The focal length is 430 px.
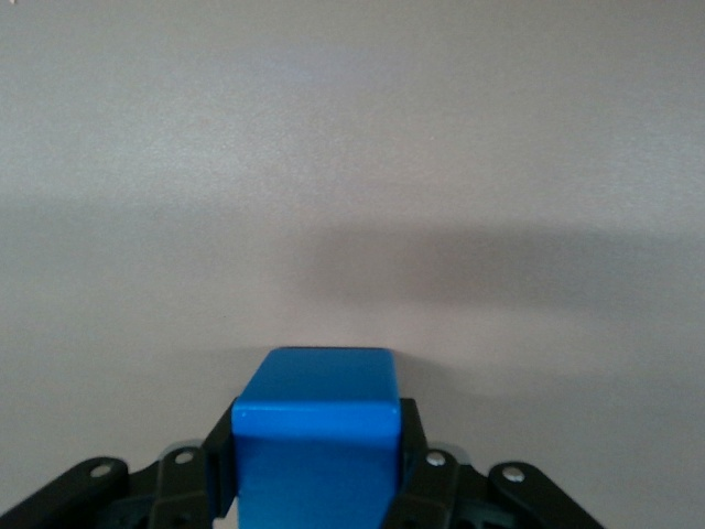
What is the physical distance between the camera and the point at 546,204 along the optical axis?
0.155 meters

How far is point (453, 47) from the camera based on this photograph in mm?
150

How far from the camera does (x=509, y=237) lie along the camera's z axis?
15.8 cm

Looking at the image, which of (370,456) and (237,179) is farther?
(237,179)

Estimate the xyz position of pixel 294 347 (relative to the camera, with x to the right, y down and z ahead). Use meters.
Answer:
(-0.024, 0.033, 0.172)

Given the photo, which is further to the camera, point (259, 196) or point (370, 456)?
point (259, 196)

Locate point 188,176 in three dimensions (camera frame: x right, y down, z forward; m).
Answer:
(-0.064, -0.035, 0.165)

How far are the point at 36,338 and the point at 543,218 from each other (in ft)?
0.699

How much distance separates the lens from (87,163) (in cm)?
16.7

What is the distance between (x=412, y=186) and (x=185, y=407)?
5.16 inches

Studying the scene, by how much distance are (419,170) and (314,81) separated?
50mm

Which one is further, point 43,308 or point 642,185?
point 43,308

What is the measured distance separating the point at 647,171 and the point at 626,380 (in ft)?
0.259

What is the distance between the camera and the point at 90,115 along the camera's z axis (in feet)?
0.538

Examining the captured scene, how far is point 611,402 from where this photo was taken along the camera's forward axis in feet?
0.541

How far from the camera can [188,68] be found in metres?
0.158

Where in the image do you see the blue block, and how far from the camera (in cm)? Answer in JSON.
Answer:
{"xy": [316, 424], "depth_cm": 12.4}

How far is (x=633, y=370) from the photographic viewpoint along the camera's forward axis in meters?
0.162
